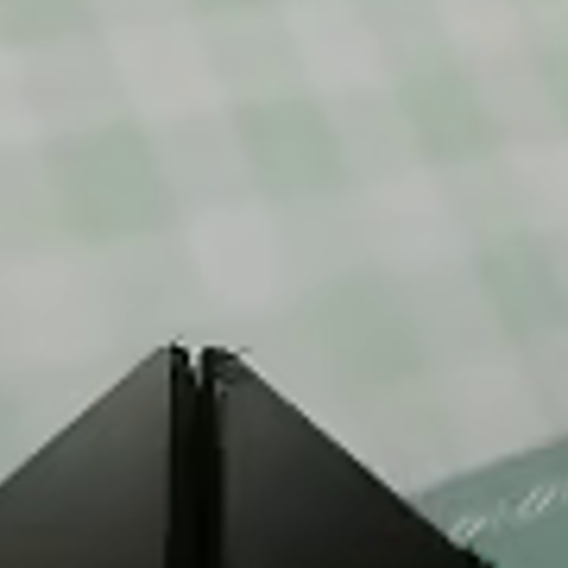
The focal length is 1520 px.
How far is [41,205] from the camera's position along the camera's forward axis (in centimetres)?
49.5

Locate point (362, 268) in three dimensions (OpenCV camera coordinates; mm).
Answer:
(28, -6, 551)

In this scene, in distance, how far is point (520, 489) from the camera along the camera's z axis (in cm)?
54.8

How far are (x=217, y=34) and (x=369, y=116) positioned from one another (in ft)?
0.222

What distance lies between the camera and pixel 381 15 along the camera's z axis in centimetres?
59.8

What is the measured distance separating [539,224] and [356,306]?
0.324ft

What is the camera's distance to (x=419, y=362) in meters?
0.547

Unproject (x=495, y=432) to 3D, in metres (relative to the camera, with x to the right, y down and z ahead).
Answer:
(0.075, 0.053, 0.552)

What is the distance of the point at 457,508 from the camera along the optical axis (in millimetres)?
533

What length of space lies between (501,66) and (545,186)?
0.178 feet

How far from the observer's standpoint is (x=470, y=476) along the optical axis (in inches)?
21.26

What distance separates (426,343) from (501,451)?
0.046m

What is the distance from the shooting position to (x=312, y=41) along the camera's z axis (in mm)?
575

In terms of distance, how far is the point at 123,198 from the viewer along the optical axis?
511 millimetres

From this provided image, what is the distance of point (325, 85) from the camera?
0.572 meters

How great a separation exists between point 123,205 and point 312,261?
0.074m

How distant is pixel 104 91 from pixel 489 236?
0.162 meters

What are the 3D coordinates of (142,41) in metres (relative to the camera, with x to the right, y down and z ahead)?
(-0.051, -0.087, 0.536)
